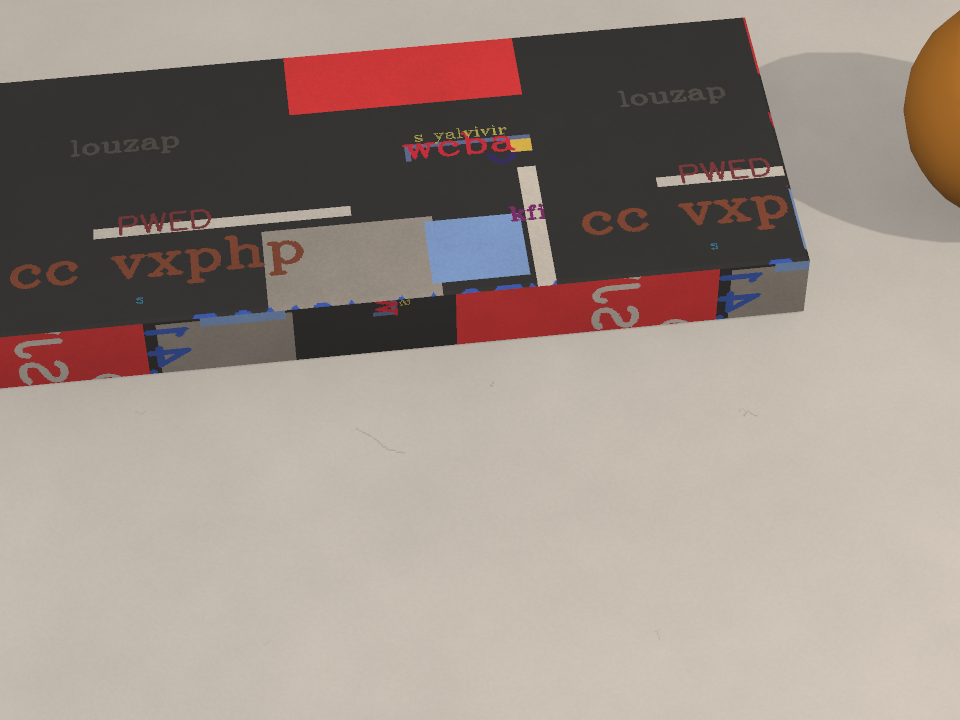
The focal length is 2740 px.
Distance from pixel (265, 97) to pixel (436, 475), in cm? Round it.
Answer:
roughly 12 cm
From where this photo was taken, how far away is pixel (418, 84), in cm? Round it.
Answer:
roughly 72 cm
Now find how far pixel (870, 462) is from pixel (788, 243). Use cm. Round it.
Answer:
roughly 6 cm
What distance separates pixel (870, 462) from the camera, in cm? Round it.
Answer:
roughly 66 cm
